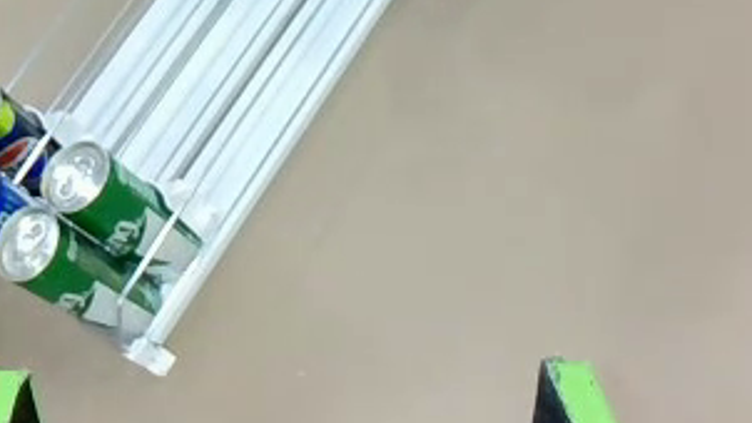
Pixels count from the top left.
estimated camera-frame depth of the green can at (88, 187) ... 558 mm
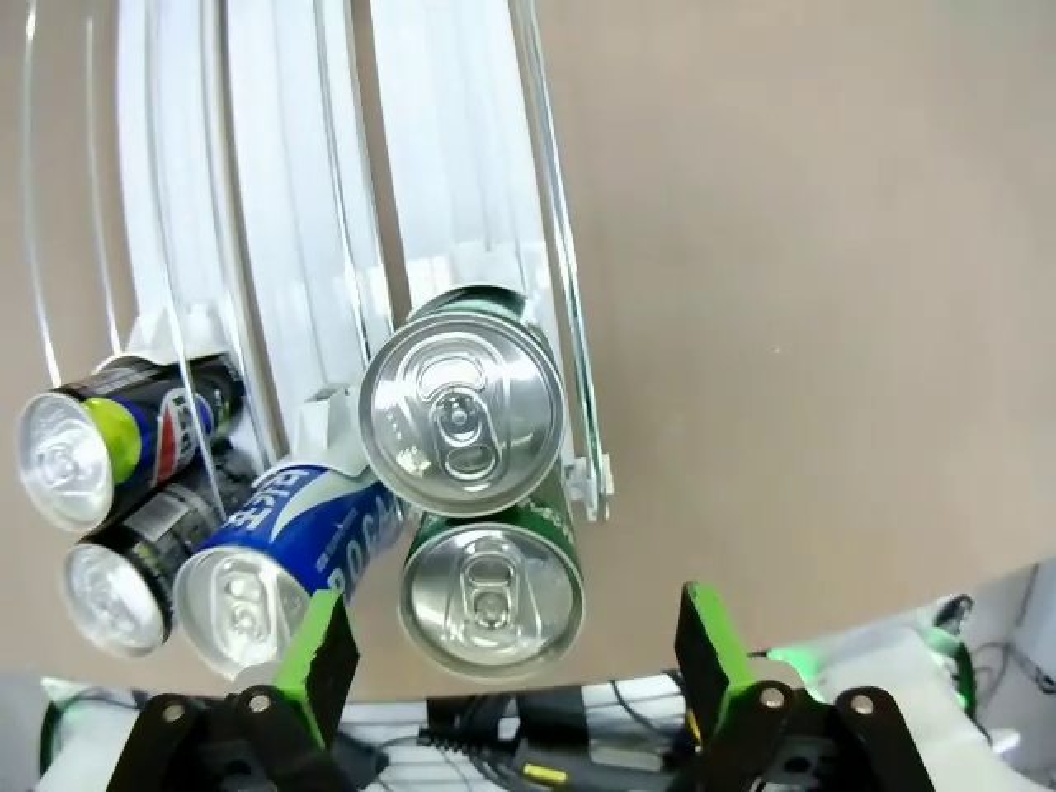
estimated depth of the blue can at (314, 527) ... 183 mm
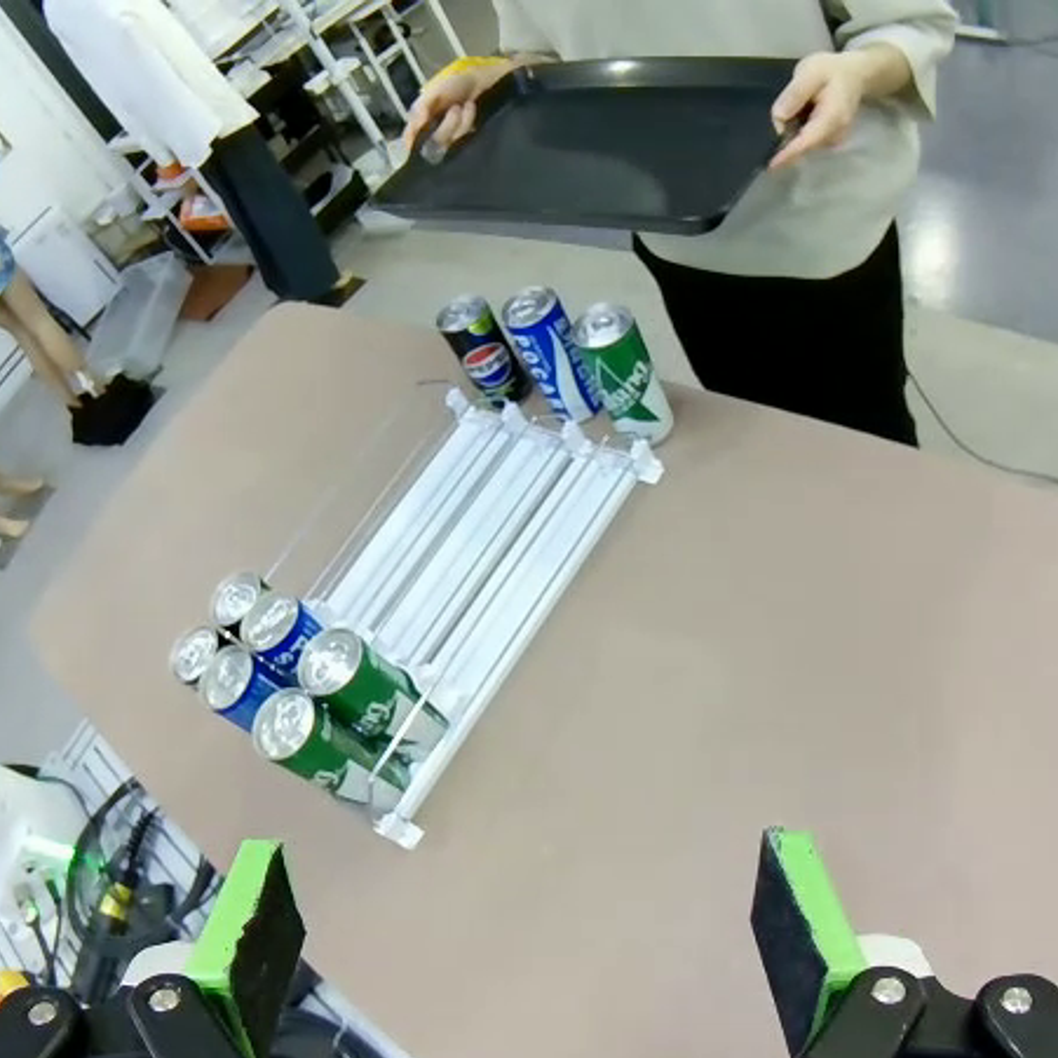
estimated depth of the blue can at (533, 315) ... 695 mm
